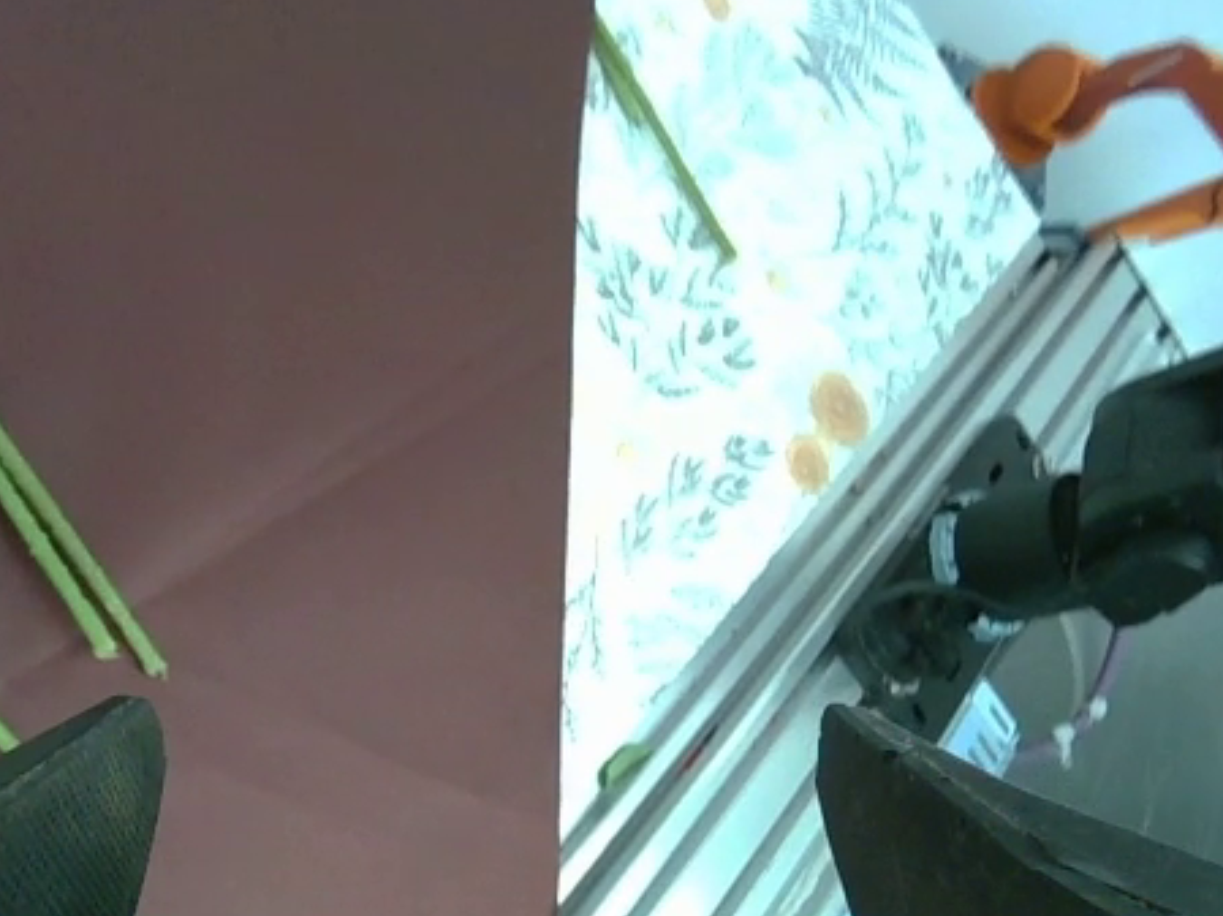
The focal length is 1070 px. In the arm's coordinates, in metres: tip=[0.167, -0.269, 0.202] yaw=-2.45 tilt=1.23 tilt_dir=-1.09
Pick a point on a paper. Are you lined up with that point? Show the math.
Paper: pixel (300, 346)
Where the gripper would land if lowered straight down: (159, 821)
Offset right in the picture ≈ 0.032 m
Offset up in the picture ≈ 0.161 m
Picture right, in the arm's axes = (cos(yaw), sin(yaw)) = (cos(-2.45), sin(-2.45)) = (-0.770, -0.638)
Picture up, in the arm's axes = (-sin(yaw), cos(yaw)) = (0.638, -0.770)
Move = offset right × picture right + offset up × picture up = 0.032 × (-0.770, -0.638) + 0.161 × (0.638, -0.770) = (0.078, -0.144) m
New position = tip + move = (0.167, -0.269) + (0.078, -0.144) = (0.245, -0.413) m
Length of the move = √(0.078² + (-0.144)²) = 0.164 m
Lined up (within 0.02 m)? 0.164 ≥ 0.02, so no
